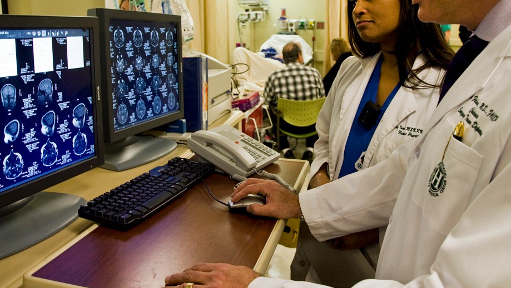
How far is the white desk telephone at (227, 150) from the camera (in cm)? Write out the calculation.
Edges: (197, 131), (263, 169)
Real size parallel to the image plane: about 24.8 cm
Apparent size = sqrt((263 - 197)^2 + (169 - 131)^2) = 76 px
Focal length: about 440 px
Distance from the camera = focal length * real size / apparent size = 440 * 24.8 / 76 = 143.6 cm
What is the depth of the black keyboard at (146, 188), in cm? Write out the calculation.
Edges: (95, 222), (209, 163)
Real size parallel to the image plane: about 33.1 cm
Apparent size = sqrt((209 - 95)^2 + (222 - 163)^2) = 128 px
Distance from the camera = focal length * real size / apparent size = 440 * 33.1 / 128 = 113.8 cm
